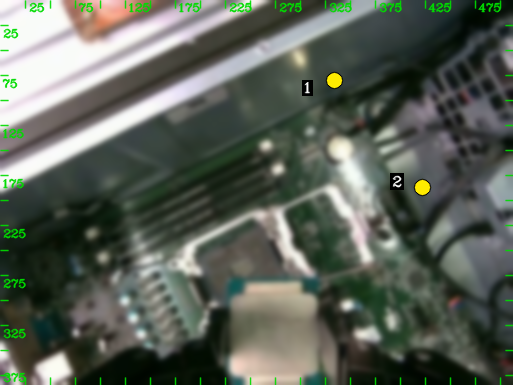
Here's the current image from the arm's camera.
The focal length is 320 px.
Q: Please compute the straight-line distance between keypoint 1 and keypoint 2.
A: That's roughly 0.127 m.
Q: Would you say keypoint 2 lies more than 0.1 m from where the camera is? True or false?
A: True
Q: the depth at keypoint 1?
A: 0.221 m, roughly.
